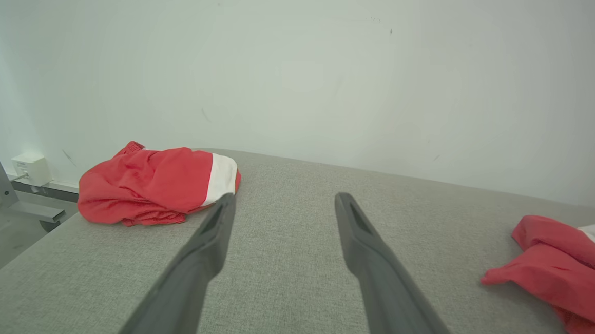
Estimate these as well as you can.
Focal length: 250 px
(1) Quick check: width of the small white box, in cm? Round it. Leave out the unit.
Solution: 10
